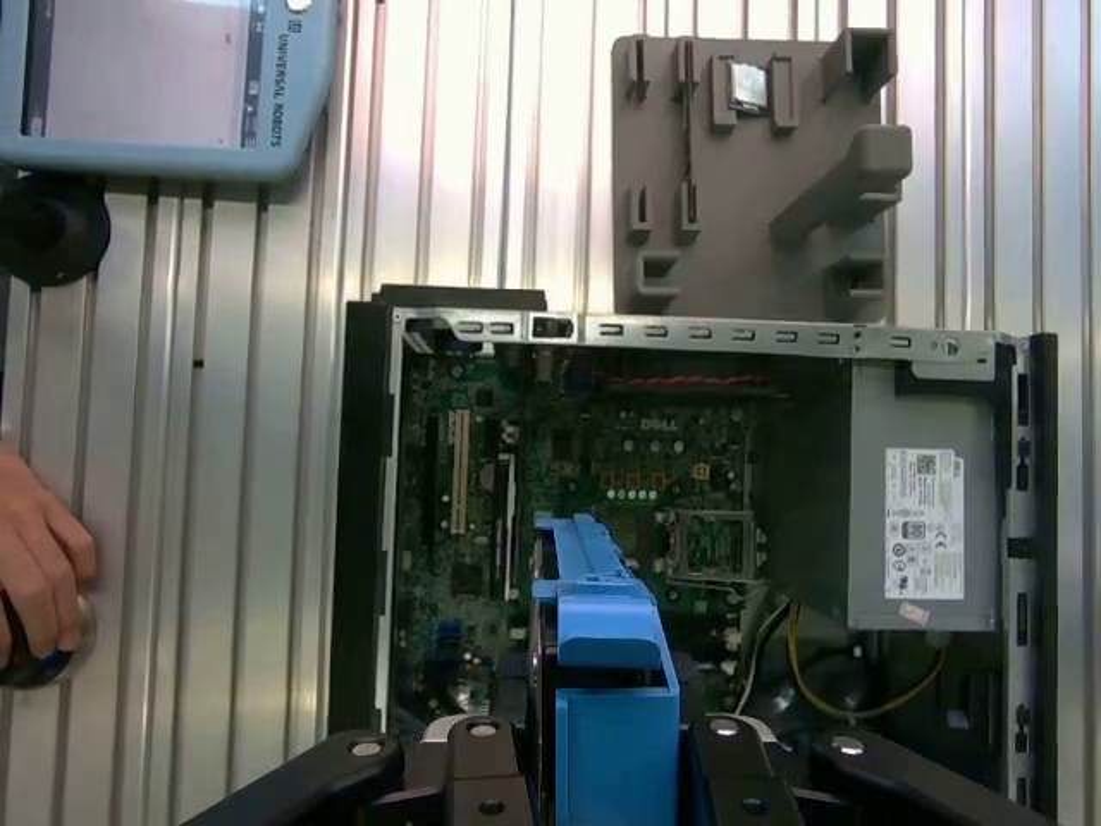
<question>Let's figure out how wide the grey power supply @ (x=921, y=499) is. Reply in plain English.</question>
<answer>The span of the grey power supply @ (x=921, y=499) from edge to edge is 14.4 cm.</answer>
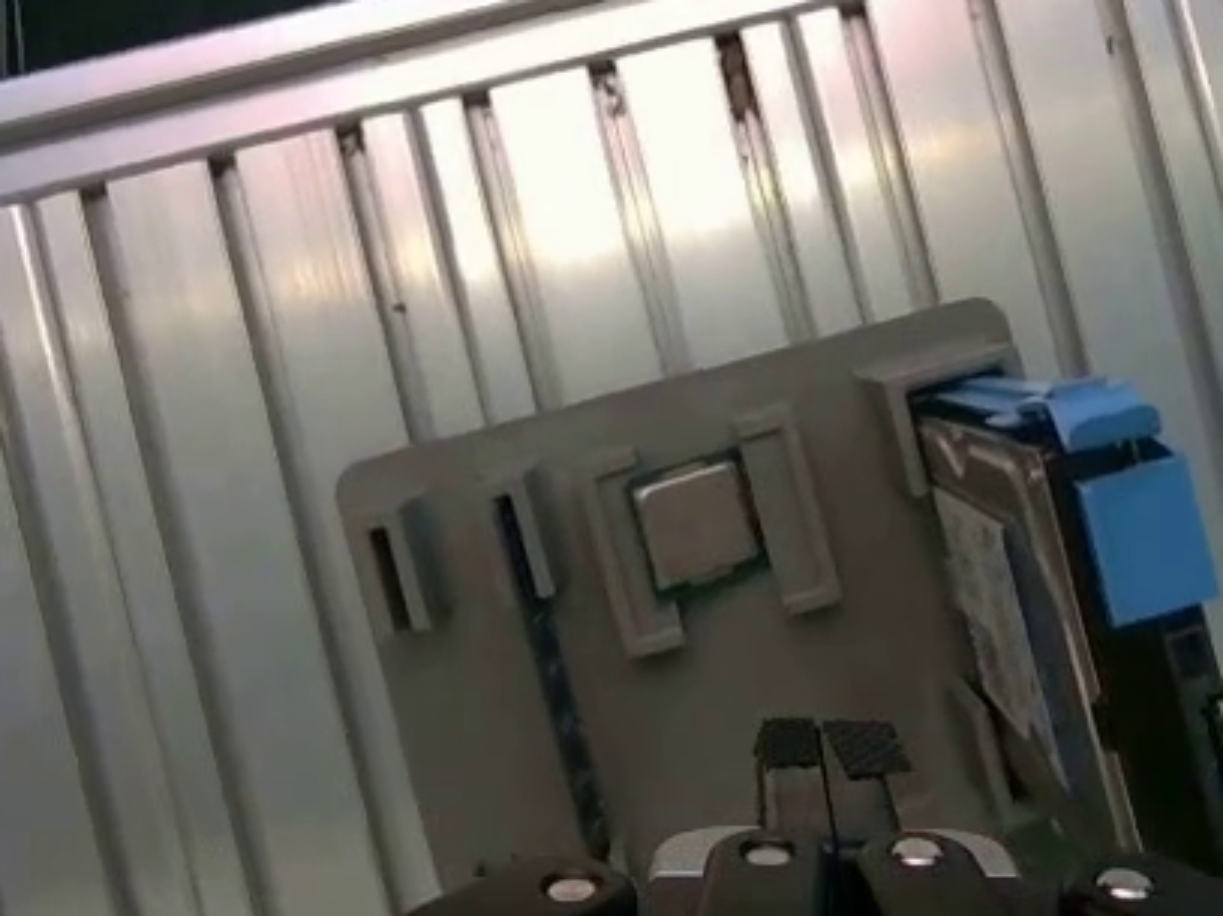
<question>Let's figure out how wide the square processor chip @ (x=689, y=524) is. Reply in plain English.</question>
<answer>The span of the square processor chip @ (x=689, y=524) from edge to edge is 3.2 cm.</answer>
